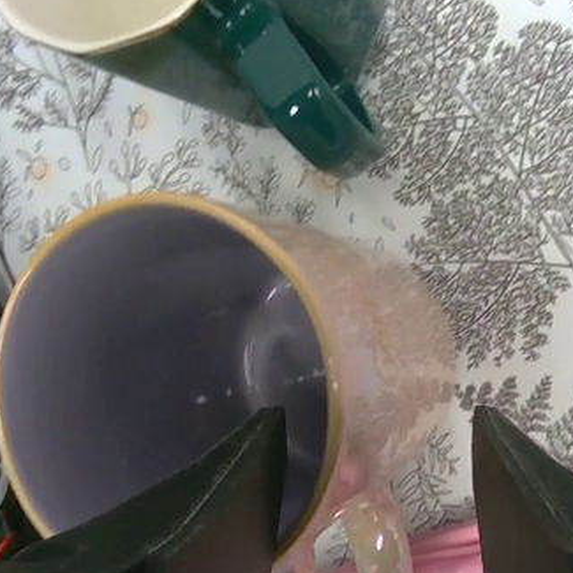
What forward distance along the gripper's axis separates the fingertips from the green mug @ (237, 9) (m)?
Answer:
0.069 m
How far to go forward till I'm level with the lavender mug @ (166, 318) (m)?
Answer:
0.051 m
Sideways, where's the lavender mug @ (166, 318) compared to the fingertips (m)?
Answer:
left by 0.062 m
